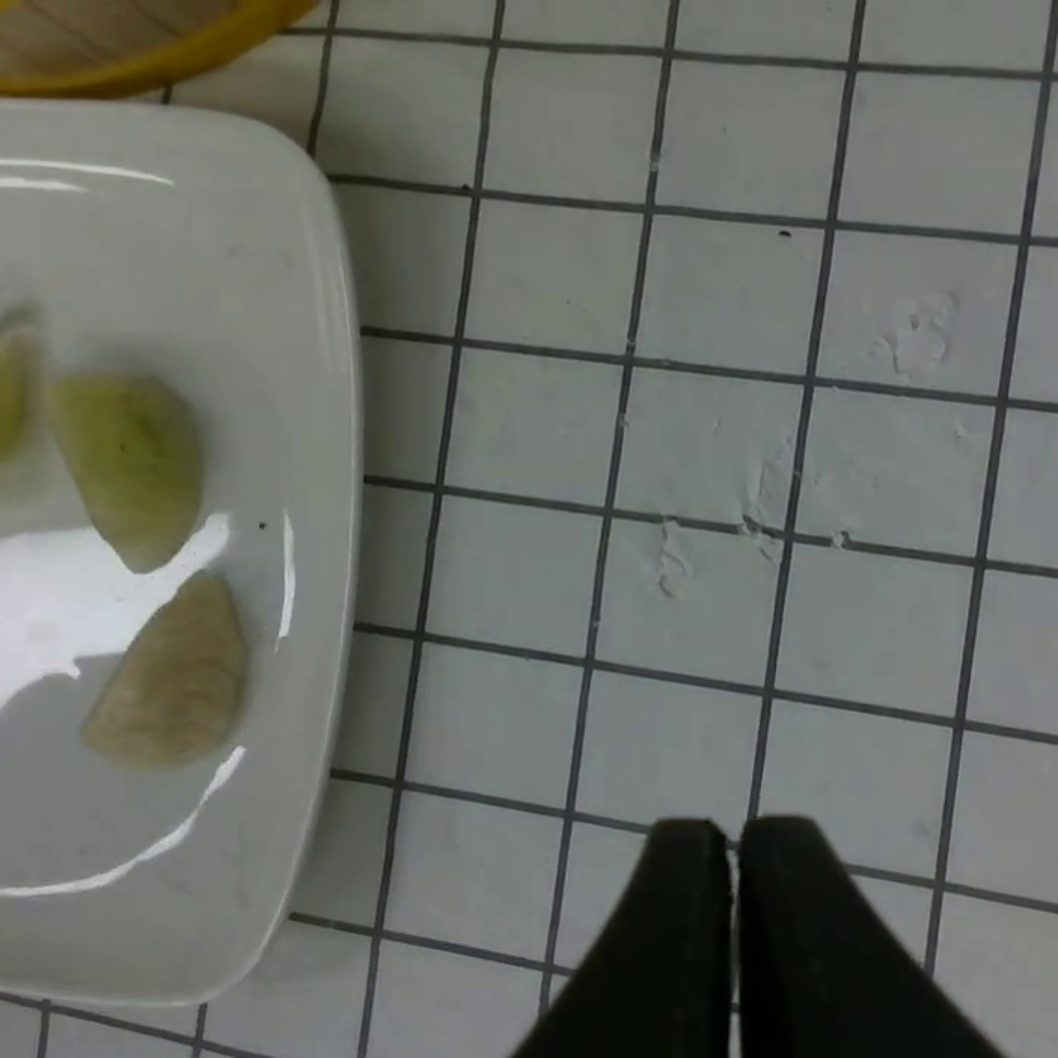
Question: To lose sight of the pale dumpling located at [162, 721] as quickly as possible by panning, which way should the camera go, right or left?
Answer: right

Question: With pixel x increasing to the right, is the pale dumpling's x-coordinate minus the image centre's x positive or negative?
Answer: negative

